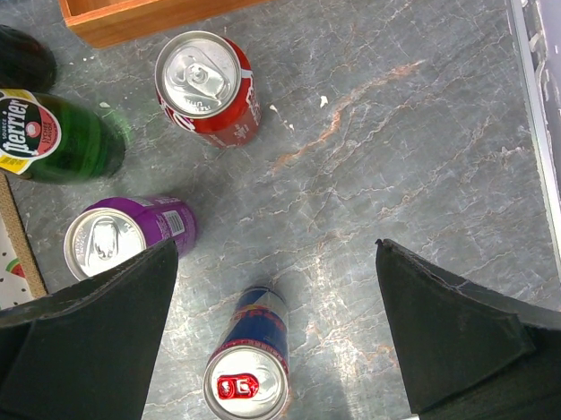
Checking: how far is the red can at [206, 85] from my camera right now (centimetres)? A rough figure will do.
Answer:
approximately 22 cm
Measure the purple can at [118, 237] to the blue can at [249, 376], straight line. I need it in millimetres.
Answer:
approximately 118 mm
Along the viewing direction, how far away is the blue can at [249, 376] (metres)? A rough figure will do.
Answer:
approximately 0.20 m
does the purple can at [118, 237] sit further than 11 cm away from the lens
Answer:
yes
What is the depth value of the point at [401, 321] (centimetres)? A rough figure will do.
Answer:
approximately 12 cm
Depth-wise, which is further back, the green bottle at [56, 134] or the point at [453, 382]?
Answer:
the green bottle at [56, 134]
